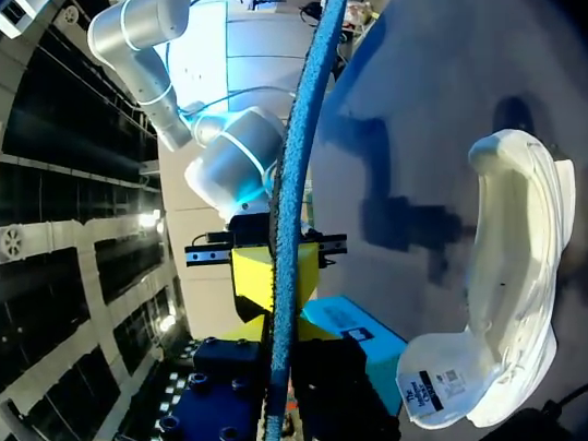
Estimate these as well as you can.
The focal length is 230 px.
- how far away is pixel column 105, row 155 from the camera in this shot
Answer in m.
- 3.85m
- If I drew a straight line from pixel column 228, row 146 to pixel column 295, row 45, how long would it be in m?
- 2.56m
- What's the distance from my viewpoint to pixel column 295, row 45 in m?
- 2.05m
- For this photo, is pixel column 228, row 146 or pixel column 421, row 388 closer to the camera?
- pixel column 421, row 388
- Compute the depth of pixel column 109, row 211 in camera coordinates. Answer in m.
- 4.15m
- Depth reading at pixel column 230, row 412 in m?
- 0.05m
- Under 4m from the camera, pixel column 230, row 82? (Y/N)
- Y
